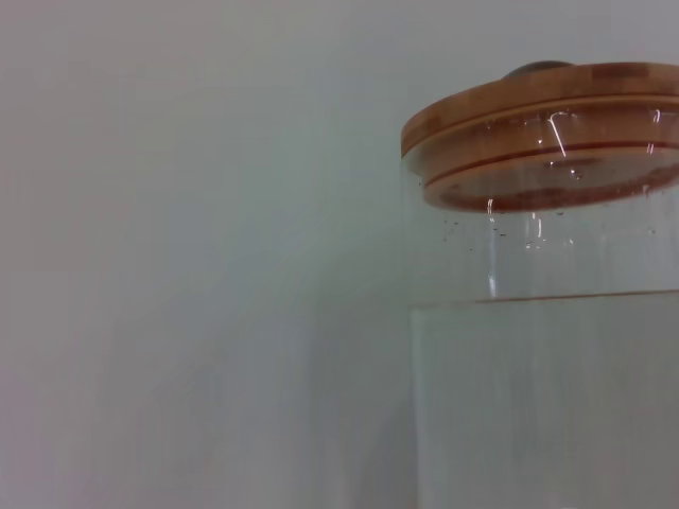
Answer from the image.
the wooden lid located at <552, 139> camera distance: 0.257 m
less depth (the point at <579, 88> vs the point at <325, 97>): The point at <579, 88>
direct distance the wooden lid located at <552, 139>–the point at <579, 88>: 0.021 m
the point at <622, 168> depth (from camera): 0.271 m
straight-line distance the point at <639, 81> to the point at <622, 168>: 0.038 m
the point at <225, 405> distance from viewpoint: 0.383 m
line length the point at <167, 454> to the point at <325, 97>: 0.240 m
